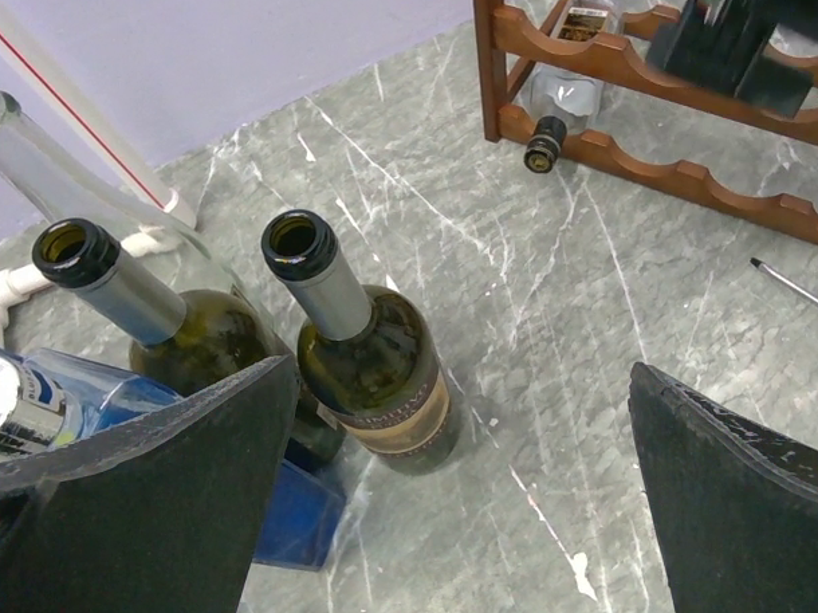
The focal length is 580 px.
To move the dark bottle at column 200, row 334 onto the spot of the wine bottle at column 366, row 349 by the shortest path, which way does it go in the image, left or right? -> right
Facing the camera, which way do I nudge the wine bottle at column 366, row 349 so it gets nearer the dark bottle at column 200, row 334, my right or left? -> right
